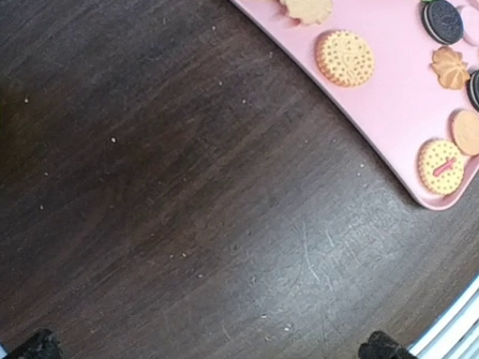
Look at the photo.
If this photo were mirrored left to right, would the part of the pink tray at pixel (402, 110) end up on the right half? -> no
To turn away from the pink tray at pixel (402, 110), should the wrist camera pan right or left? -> left
